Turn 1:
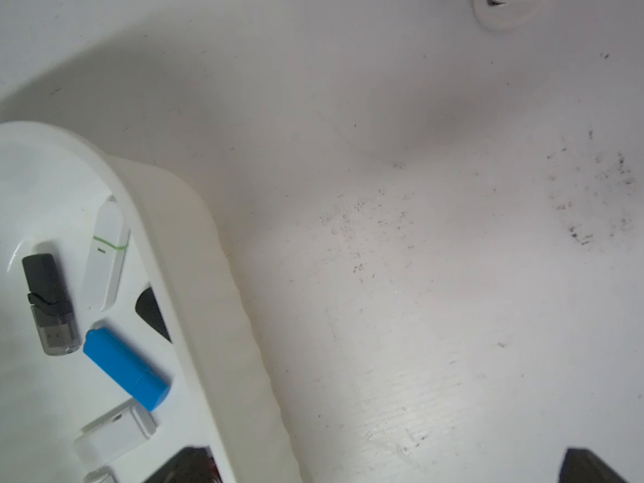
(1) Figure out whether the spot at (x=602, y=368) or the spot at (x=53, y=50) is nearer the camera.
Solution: the spot at (x=602, y=368)
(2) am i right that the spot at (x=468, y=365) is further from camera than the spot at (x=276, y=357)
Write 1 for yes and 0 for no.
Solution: 0
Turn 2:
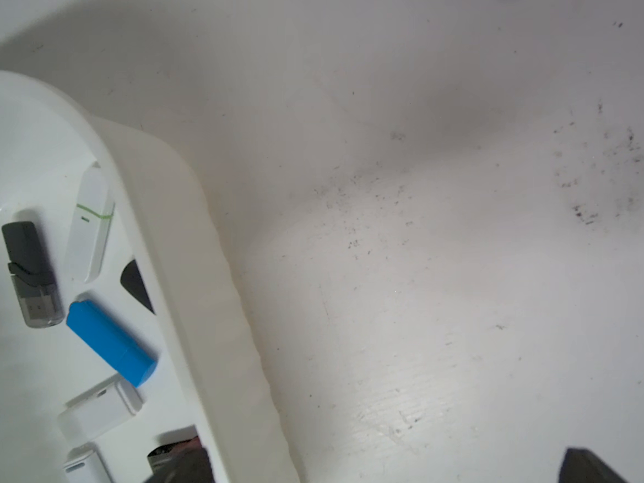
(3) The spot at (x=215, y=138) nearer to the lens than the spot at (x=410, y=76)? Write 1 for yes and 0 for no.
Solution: 0
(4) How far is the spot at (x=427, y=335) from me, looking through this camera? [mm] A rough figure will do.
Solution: 173 millimeters
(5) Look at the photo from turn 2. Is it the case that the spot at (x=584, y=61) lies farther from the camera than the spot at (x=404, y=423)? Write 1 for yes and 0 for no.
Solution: 0
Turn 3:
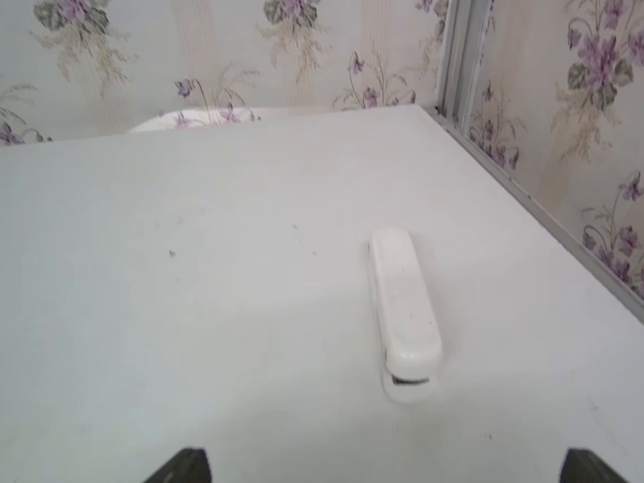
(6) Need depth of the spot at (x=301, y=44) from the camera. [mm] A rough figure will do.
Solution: 455 millimeters
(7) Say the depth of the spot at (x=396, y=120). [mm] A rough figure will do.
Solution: 484 millimeters
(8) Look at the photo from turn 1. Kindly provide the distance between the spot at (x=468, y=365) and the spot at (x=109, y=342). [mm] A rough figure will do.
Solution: 193 millimeters
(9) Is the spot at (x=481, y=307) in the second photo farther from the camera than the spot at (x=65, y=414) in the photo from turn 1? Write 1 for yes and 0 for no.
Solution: 0
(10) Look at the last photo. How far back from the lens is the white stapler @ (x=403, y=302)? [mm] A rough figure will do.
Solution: 193 millimeters
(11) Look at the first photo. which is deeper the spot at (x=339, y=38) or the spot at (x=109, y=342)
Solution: the spot at (x=109, y=342)
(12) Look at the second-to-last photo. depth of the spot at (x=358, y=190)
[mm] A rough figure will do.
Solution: 174 millimeters
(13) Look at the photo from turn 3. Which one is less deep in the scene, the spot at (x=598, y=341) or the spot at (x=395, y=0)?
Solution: the spot at (x=598, y=341)
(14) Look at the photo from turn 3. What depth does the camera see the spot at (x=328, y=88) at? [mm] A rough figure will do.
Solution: 489 millimeters
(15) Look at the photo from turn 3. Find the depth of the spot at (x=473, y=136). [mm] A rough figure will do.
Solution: 499 millimeters
